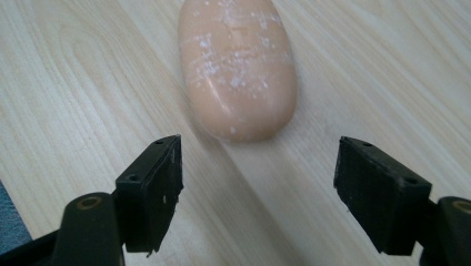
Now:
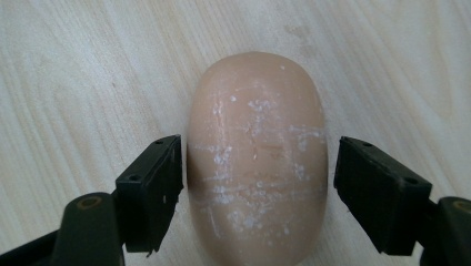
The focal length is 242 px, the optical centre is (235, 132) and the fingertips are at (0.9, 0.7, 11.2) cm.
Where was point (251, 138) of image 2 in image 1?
[224, 25]
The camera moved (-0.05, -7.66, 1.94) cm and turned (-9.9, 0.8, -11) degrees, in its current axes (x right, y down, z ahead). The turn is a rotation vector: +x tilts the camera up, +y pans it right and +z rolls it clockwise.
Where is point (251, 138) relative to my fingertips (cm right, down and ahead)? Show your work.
In image 1: (224, 25)
Lens distortion: small
With the camera's turn undone = (224, 25) rotated by (9.9, -0.8, 11) degrees = (246, -30)
Shift in y = -30 - 138 = -168 px
Pixels from centre = -30 - 132 = -162 px
Depth = (focal length · move down - pixels from centre · move ahead) / shift = (242 · (-7.66) - (-162) · 1.94) / (-168) = (-1853.72 - (-314.28)) / (-168) = -1539.44 / (-168) = 9.2 cm
Right of the camera = (x - centre x) · depth / focal length = (251 - 235) · 9.2 / 242 = 0.6 cm
Down from the camera = (y - centre y) · depth / focal length = (138 - 132) · 9.2 / 242 = 0.2 cm
From the fingertips = (right, down, depth) - fingertips = (0.6, 0.2, 9.2) - (0.9, 0.7, 11.2) = (-0.3, -0.5, -2.0) cm
Between the fingers? maybe
